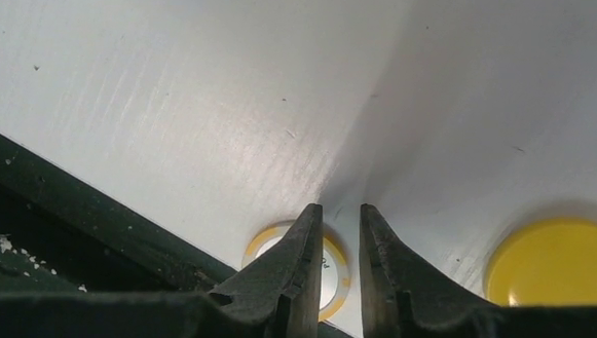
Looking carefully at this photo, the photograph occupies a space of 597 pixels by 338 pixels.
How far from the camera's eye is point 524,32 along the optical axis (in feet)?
0.402

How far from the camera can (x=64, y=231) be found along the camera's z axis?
0.200 metres

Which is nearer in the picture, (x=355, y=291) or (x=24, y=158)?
(x=355, y=291)

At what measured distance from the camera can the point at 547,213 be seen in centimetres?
13.5

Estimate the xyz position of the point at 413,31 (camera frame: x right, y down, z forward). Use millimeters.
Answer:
(35, -42, 131)

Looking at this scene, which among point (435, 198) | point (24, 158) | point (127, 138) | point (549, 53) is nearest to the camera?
point (549, 53)

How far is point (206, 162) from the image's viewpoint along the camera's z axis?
16.1cm

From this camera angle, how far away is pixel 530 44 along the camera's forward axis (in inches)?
4.84

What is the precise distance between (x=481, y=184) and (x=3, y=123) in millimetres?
173

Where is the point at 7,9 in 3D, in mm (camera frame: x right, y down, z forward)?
(-100, -55, 163)

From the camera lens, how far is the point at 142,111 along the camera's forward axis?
16.1 centimetres

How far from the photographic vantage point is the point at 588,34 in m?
0.118

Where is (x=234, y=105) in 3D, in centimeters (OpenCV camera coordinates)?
(-2.1, -2.1, 15.2)

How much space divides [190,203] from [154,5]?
69 millimetres

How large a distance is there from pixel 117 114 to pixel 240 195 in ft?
0.172

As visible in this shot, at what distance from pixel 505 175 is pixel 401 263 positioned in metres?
0.065

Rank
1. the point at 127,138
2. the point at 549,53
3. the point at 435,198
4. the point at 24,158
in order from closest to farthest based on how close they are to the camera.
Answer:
the point at 549,53 → the point at 435,198 → the point at 127,138 → the point at 24,158

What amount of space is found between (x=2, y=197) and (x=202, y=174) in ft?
0.324

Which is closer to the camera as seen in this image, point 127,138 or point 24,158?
point 127,138

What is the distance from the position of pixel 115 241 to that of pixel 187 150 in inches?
2.56

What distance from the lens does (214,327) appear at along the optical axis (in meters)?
0.035

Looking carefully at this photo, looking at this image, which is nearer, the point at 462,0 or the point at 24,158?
the point at 462,0

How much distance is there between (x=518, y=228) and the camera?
0.456 ft
